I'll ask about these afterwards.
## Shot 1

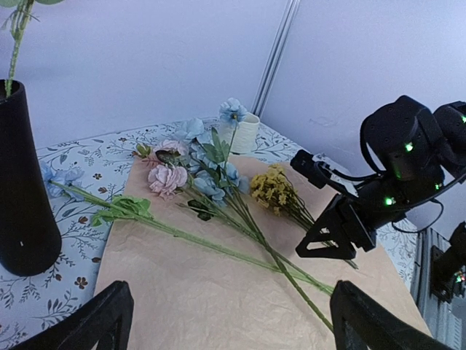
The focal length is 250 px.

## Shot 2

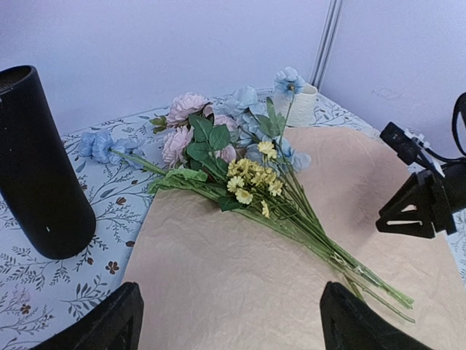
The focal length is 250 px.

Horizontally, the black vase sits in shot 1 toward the left.
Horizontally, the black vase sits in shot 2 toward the left.
